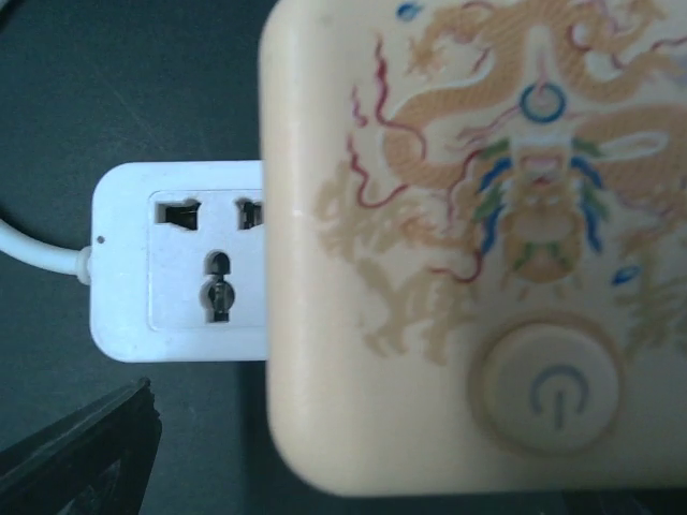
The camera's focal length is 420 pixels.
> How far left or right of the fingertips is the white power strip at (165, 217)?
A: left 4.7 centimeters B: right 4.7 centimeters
A
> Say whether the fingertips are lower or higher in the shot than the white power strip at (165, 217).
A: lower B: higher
A
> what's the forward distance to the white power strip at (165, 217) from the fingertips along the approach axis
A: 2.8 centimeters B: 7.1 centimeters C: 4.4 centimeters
A
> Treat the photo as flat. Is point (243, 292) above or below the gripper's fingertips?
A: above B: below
A
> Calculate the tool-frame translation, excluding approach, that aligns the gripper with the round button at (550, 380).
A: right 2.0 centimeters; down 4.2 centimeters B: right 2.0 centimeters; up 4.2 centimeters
B
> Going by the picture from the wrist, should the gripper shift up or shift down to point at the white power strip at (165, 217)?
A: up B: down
A
